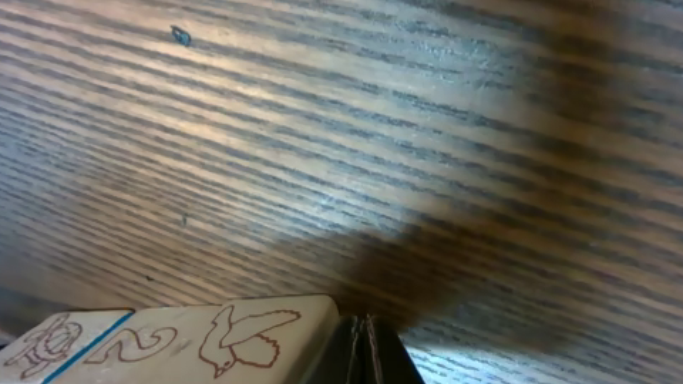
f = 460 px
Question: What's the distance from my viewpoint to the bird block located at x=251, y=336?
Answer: 9.7cm

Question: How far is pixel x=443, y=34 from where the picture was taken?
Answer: 7.4cm

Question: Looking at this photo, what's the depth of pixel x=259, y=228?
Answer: 10.2cm

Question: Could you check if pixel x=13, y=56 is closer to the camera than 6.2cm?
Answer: no

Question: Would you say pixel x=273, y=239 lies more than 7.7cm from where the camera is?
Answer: yes

